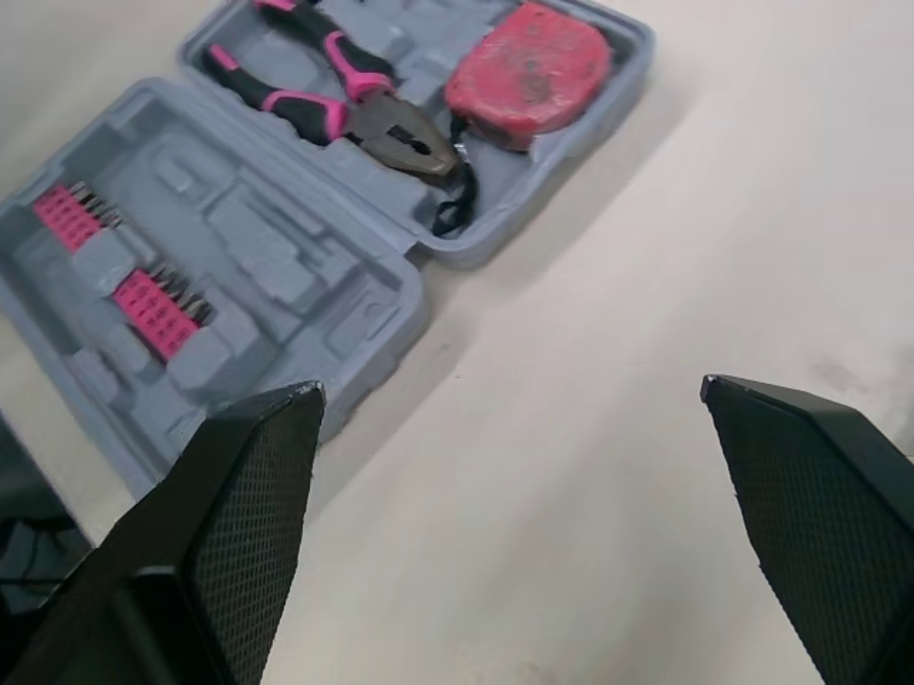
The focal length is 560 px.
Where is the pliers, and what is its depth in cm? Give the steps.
Pixel: (386, 124)
Opposite edges: (309, 141), (374, 55)
Size in the image = √((374 − 309)² + (141 − 55)²) = 108 px
Actual size ≈ 4.6 cm
Distance = focal length × actual size / size in the image = 560 × 4.6 / 108 = 23.9 cm
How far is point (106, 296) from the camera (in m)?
0.224
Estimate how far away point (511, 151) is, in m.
0.216
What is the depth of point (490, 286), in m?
0.205
